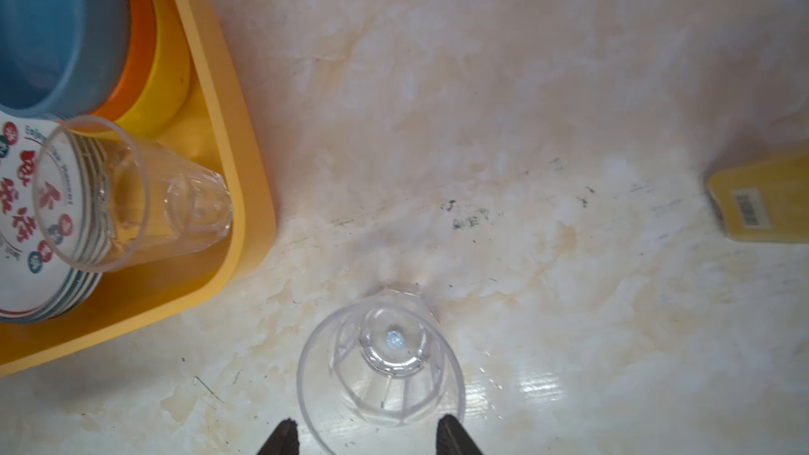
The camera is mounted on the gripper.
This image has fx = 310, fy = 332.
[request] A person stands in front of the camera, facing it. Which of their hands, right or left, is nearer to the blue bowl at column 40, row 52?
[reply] right
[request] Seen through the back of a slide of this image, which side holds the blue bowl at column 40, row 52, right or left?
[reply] right
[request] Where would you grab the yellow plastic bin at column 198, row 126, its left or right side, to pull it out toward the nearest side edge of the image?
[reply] left
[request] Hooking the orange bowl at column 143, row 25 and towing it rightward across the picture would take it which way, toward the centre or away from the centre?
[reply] toward the centre
